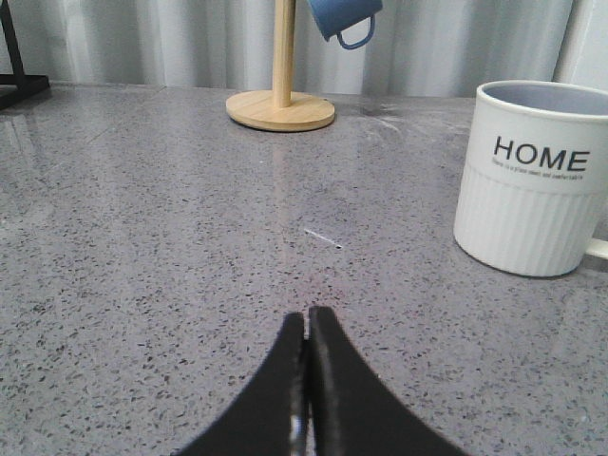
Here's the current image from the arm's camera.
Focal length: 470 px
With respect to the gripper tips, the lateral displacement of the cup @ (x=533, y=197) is 0.119 m right.
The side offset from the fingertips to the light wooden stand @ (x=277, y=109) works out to 0.033 m left.
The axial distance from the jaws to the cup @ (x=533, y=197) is 0.141 m.
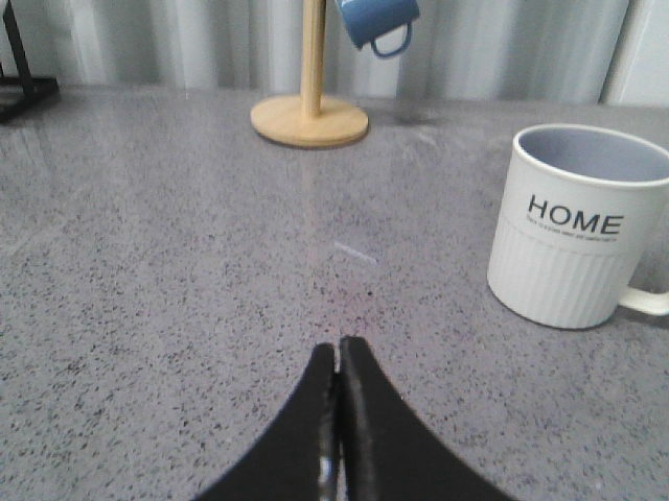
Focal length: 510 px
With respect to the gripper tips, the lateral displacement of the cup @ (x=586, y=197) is 0.120 m right.
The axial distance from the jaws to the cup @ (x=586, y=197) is 0.146 m.
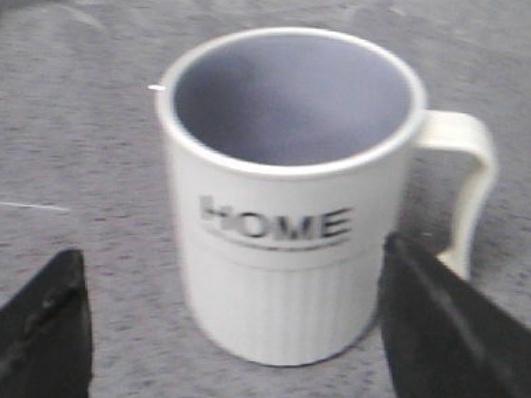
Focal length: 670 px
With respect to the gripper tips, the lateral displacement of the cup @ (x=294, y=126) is 0.025 m right.
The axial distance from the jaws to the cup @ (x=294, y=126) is 0.148 m.
